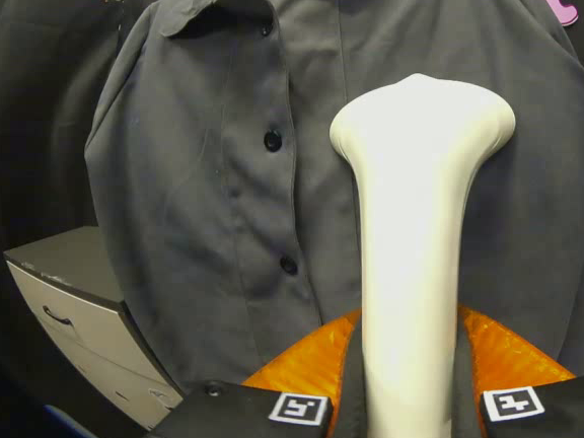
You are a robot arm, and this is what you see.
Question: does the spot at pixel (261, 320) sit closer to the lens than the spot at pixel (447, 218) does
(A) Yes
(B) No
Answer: (B) No

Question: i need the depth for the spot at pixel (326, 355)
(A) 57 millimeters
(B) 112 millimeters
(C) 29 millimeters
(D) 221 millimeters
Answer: (B) 112 millimeters

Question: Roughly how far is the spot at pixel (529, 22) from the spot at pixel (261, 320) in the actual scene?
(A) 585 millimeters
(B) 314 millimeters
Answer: (B) 314 millimeters

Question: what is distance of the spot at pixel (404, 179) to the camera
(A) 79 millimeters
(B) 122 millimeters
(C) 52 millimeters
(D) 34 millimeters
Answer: (B) 122 millimeters

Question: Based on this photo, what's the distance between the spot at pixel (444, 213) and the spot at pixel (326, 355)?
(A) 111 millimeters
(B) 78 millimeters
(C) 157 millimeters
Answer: (B) 78 millimeters

